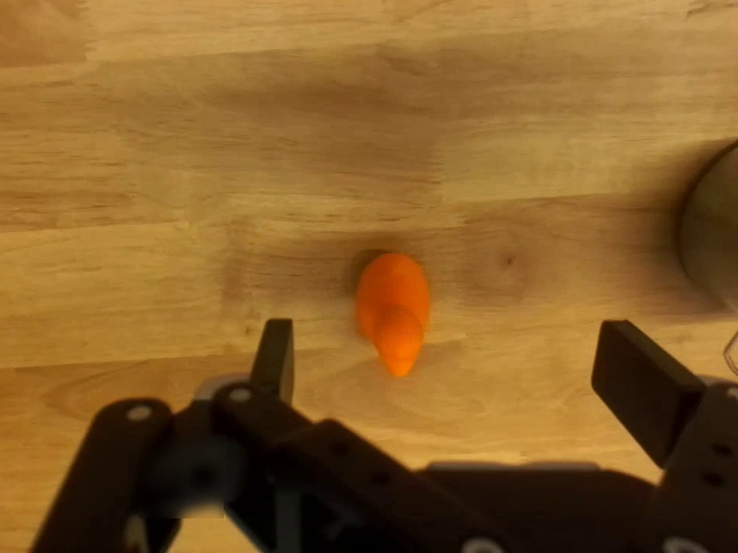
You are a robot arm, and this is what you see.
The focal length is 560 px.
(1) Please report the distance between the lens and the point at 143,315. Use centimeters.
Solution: 30.2
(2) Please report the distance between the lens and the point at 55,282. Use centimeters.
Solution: 29.5
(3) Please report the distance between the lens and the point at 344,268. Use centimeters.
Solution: 30.0
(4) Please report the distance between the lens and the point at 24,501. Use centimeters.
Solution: 34.6
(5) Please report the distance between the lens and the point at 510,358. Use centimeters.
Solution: 32.7
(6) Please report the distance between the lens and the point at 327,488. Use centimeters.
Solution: 8.3
